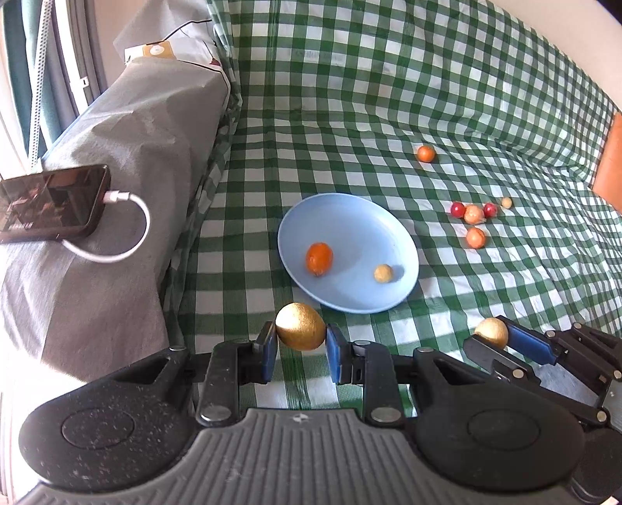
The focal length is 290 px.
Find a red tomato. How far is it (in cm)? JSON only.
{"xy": [456, 211], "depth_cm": 47.6}
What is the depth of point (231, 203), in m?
0.43
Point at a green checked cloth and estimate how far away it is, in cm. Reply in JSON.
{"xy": [340, 88], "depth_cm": 57.8}
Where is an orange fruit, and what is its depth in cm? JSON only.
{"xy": [318, 255], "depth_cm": 35.8}
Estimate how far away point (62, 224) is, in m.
0.17
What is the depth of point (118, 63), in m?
0.63
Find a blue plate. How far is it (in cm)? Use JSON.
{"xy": [364, 235], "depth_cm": 42.2}
